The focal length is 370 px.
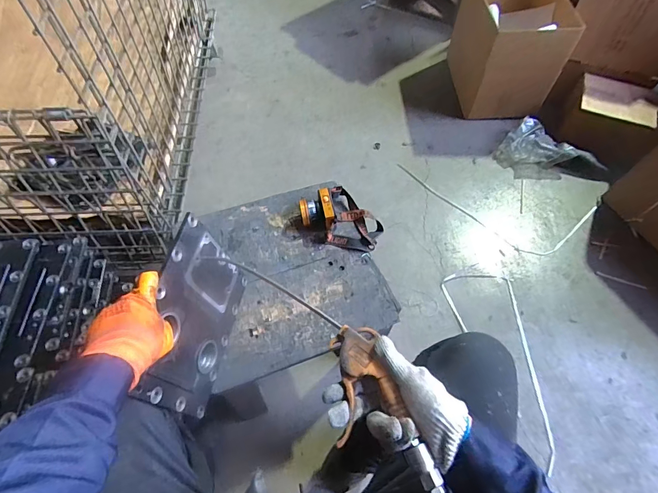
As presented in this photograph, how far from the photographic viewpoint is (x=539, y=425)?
32.68 inches

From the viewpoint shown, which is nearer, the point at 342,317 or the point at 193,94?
the point at 342,317

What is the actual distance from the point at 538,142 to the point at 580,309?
54.5 centimetres

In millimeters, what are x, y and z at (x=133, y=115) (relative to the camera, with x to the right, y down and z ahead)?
(-406, -271, 774)

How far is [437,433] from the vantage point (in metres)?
0.367

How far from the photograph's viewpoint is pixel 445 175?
47.99 inches

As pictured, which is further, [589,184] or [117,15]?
[589,184]

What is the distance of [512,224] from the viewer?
111.1cm

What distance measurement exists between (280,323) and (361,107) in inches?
38.21

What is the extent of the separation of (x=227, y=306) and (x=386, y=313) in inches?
11.11

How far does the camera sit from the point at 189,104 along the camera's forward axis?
112.7cm

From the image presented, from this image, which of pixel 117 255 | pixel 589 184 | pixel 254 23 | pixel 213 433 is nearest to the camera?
pixel 213 433

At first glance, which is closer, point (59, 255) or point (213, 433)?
point (59, 255)

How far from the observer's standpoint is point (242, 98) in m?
1.401

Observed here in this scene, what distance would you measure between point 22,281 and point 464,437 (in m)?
0.677

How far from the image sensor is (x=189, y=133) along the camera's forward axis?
1093 millimetres

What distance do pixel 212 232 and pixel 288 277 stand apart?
0.182 m

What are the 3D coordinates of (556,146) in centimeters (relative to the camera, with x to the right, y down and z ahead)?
(70.6, -31.3, 116.1)

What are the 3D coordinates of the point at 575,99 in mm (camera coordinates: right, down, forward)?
(813, -487, 1232)

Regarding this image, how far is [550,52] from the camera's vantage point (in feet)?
3.895

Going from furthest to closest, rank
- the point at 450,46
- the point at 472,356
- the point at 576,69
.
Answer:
the point at 450,46 > the point at 576,69 > the point at 472,356

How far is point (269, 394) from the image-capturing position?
0.823 meters

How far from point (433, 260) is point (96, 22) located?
0.920 metres
